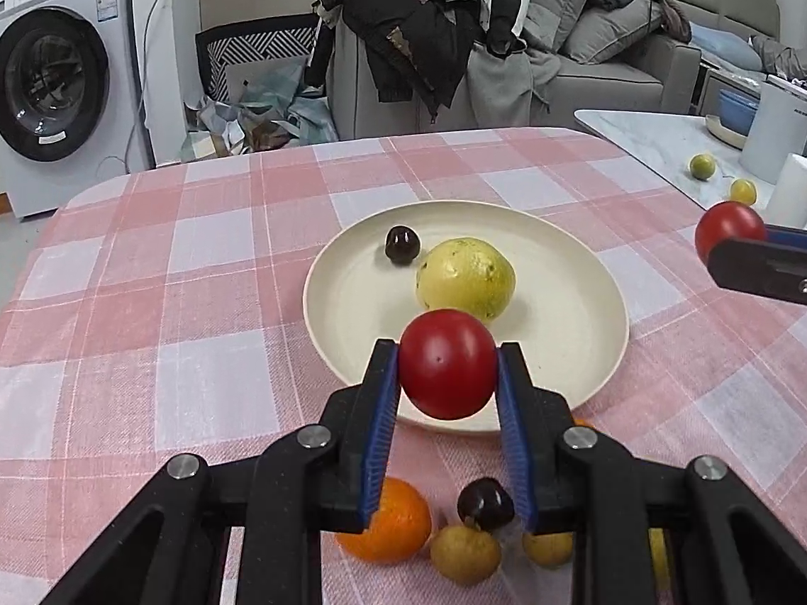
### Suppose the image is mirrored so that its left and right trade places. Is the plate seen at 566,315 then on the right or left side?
left

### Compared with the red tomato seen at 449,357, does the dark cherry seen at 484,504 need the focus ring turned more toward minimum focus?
no

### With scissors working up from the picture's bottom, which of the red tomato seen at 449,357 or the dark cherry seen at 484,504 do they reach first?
the dark cherry

